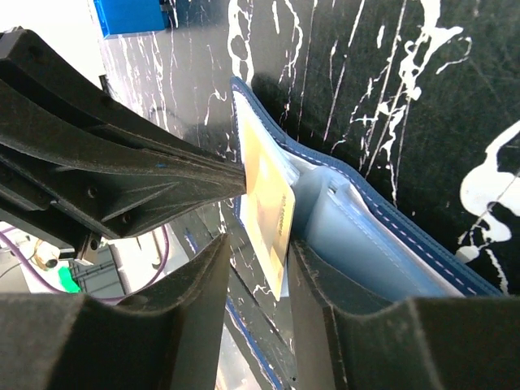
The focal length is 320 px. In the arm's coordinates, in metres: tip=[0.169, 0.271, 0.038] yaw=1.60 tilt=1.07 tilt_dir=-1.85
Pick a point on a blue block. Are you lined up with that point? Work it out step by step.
Blue block: at (122, 16)
Going straight down, the gripper lands at: (269, 235)
Error right in the image ≈ -0.156 m
Error up in the image ≈ 0.083 m
Image right, in the arm's axes = (cos(yaw), sin(yaw)) = (cos(1.60), sin(1.60)) = (-0.029, 1.000)
Image up, in the arm's axes = (-sin(yaw), cos(yaw)) = (-1.000, -0.029)
Move = error right * image right + error up * image up = -0.156 * (-0.029, 1.000) + 0.083 * (-1.000, -0.029) = (-0.078, -0.158) m
New position = tip + move = (0.169, 0.271) + (-0.078, -0.158) = (0.091, 0.113) m
Length of the move = sqrt((-0.078)^2 + (-0.158)^2) = 0.176 m
Lined up (within 0.02 m)? 0.176 >= 0.02, so no
